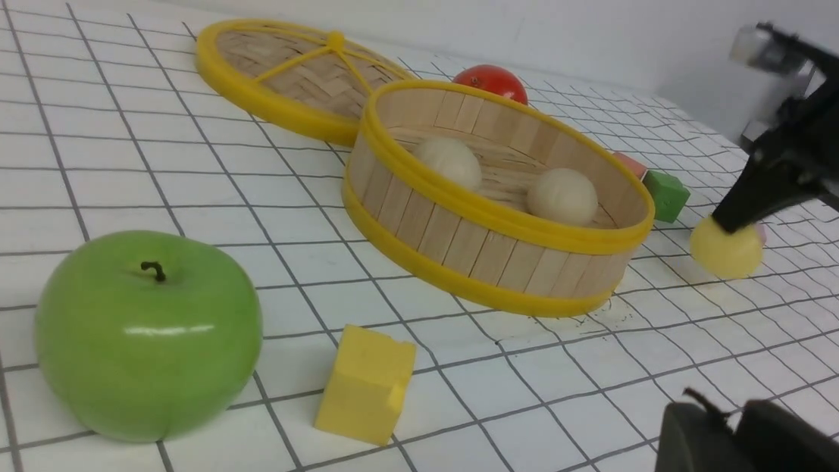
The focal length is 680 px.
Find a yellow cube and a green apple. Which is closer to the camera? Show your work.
Yellow cube: at (364, 396), depth ≈ 29.4 cm
Green apple: at (148, 313), depth ≈ 23.5 cm
Compare the depths: 23.5 < 29.4
Closer: green apple
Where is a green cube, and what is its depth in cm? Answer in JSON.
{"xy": [670, 194], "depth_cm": 63.6}
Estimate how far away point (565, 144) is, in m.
0.570
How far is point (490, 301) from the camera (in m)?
0.425
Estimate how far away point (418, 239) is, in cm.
42.0
